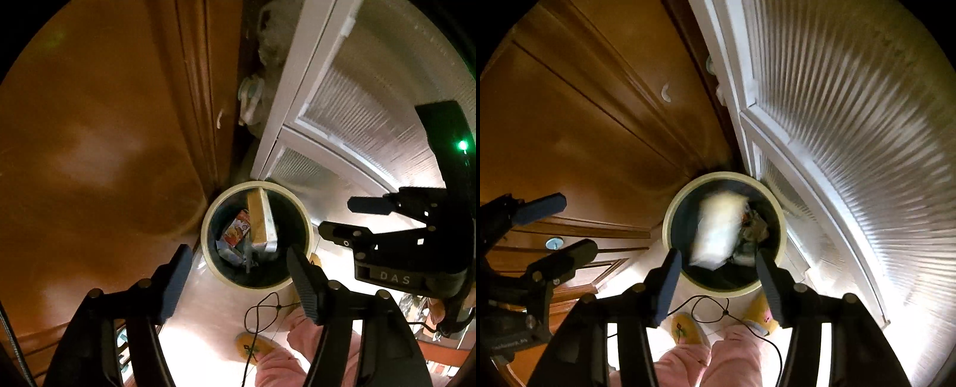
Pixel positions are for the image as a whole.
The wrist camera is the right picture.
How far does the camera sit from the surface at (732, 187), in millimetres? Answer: 388
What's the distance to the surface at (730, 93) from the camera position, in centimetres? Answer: 13
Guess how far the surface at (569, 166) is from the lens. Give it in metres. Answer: 0.15
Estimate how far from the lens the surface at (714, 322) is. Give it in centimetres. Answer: 53
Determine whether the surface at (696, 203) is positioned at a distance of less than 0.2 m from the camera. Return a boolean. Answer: False
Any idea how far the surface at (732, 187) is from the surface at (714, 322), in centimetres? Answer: 47
